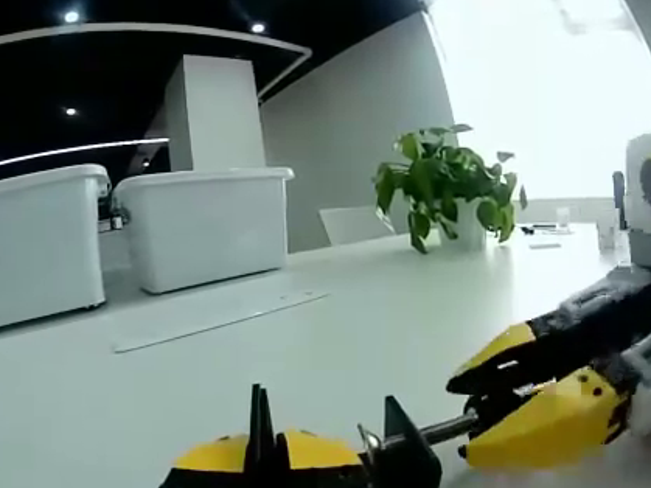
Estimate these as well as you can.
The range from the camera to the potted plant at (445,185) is 73.8 cm.
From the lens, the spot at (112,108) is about 335.7 cm away.
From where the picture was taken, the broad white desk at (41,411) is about 14.8 cm away.
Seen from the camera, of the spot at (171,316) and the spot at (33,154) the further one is the spot at (33,154).
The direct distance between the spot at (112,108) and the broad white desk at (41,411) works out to 452.6 cm.
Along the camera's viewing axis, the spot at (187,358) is 26.4 cm out.
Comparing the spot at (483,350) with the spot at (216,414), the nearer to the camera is the spot at (483,350).
